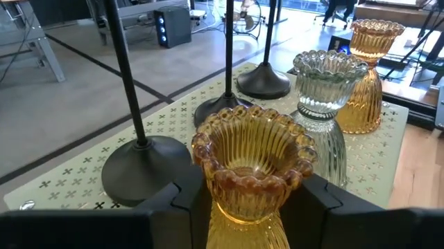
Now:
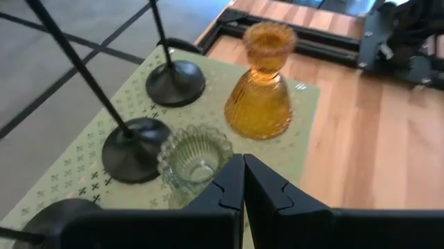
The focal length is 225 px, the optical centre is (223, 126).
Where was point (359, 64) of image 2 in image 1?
[437, 124]
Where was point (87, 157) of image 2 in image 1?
[181, 116]
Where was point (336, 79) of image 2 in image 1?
[410, 136]
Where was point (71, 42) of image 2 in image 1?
[144, 90]
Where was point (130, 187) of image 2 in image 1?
hidden
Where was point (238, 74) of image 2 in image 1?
hidden
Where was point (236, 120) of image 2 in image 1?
hidden
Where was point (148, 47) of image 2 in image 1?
hidden
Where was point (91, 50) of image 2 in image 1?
[157, 99]
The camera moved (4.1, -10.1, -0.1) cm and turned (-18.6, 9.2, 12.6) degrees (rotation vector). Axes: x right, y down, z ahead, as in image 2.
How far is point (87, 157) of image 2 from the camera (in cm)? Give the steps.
In image 1: (181, 116)
Lens distortion: small
Corrected for the turn = (181, 116) rotated by (18.6, -9.2, -12.6) degrees = (128, 52)
Shift in y = 52 − 157 = -105 px
Pixels from centre = 52 − 126 = -74 px
Depth = (focal length × move down − pixels from centre × move ahead) / shift = (225 × (-10.1) − (-74) × (-0.1)) / (-105) = (-2272.5 − 7.4) / (-105) = -2279.9 / (-105) = 21.7 cm
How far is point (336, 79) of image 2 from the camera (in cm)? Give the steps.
In image 1: (410, 136)
Lens distortion: small
Corrected for the turn = (410, 136) rotated by (18.6, -9.2, -12.6) degrees = (355, 28)
Shift in y = 28 − 79 = -51 px
Pixels from centre = 28 − 126 = -98 px
Depth = (focal length × move down − pixels from centre × move ahead) / shift = (225 × (-10.1) − (-98) × (-0.1)) / (-51) = (-2272.5 − 9.8) / (-51) = -2282.3 / (-51) = 44.8 cm
